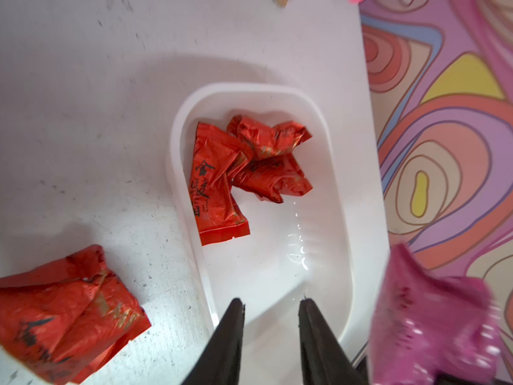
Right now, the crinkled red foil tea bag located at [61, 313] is 0.12 m from the gripper tips.
